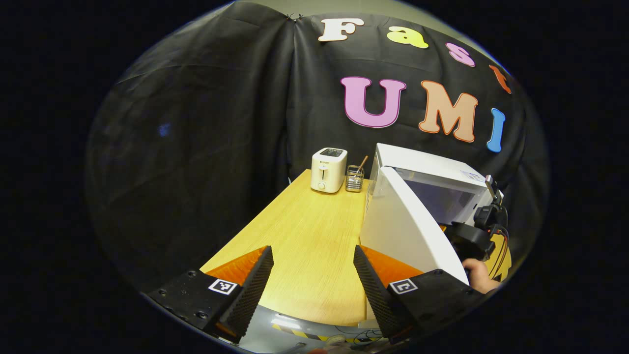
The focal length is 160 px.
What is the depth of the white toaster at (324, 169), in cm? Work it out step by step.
Physical span ≈ 13.4 cm
Opposite edges: (311, 168), (344, 172)
Span in the image = √((344 − 311)² + (172 − 168)²) = 33 px
Depth = focal length × physical span ÷ span in the image = 160 × 13.4 ÷ 33 = 65.0 cm
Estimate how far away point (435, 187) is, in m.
0.298
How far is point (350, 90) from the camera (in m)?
0.671
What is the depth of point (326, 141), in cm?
84.1
